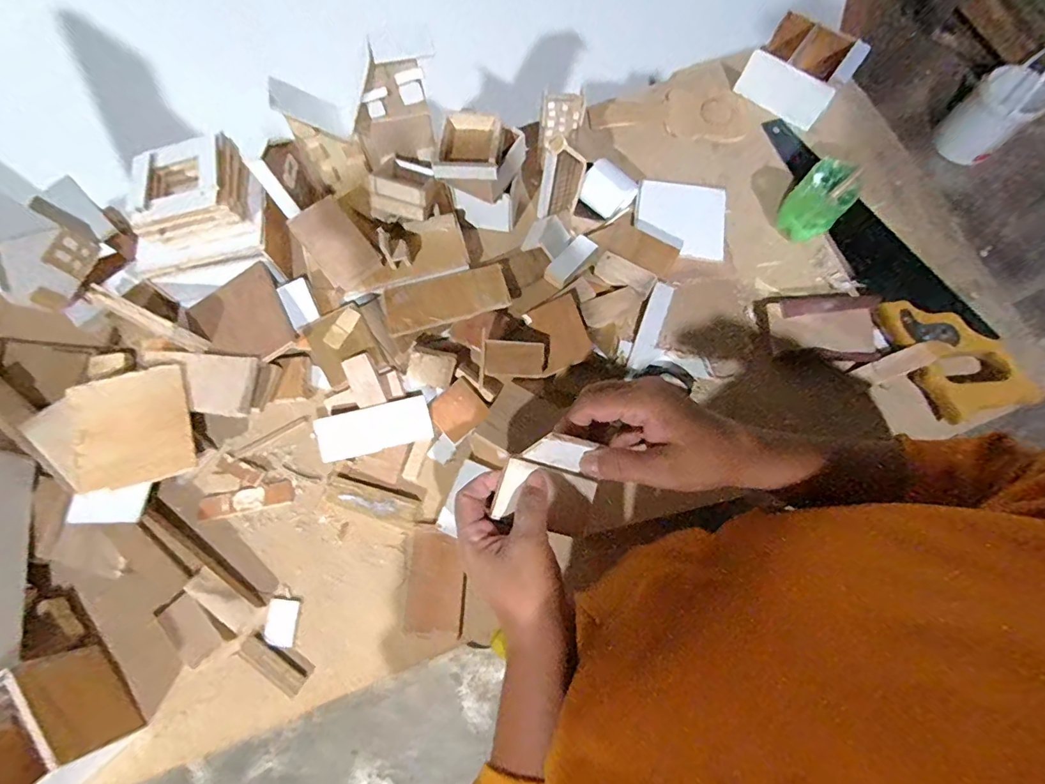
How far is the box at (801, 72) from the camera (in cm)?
58.9
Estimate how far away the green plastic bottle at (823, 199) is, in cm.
52.2
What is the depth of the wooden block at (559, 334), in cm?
48.9
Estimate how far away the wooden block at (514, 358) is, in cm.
47.8
